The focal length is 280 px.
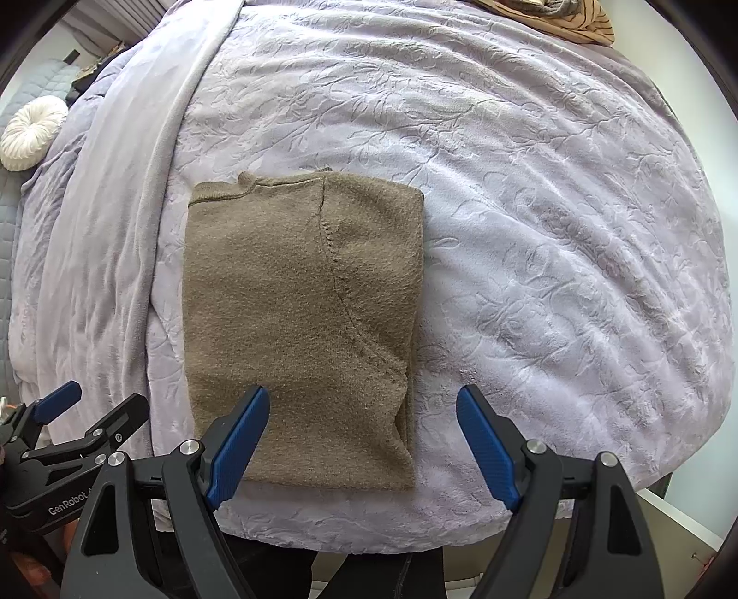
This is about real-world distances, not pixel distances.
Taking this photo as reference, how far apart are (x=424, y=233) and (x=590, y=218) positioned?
0.528 feet

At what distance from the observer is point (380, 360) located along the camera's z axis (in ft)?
0.668

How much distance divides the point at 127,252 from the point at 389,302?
0.316 meters

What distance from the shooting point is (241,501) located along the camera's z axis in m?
0.206

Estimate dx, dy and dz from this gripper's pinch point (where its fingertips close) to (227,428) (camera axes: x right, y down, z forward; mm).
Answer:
(-46, 1, -46)

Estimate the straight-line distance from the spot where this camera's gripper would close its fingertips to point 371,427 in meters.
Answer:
0.083

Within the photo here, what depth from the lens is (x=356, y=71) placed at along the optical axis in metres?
0.230

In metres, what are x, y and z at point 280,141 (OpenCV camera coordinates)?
(-0.081, -0.176, 0.241)

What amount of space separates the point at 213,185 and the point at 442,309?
0.257m

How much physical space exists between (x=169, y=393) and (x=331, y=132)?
0.300 meters

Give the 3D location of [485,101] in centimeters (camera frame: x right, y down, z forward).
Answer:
(12.6, -21.8, 20.8)

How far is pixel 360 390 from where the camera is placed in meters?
0.204

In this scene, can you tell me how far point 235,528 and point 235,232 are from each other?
0.930ft

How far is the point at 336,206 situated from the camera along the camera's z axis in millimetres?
222

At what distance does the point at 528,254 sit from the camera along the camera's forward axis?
212 mm

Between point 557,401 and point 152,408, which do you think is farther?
point 152,408

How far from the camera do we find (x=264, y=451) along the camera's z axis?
0.210 meters

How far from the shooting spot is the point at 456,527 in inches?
7.16

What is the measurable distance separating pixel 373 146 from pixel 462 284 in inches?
5.70

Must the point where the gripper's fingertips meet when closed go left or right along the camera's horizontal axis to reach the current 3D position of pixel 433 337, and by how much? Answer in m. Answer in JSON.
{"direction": "right", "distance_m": 0.056}

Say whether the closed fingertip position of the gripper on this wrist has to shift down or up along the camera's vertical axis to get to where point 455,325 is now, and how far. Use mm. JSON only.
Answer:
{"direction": "up", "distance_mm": 29}

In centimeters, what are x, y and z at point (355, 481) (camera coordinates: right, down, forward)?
(-0.4, 12.7, 19.5)

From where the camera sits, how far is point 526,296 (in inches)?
8.39
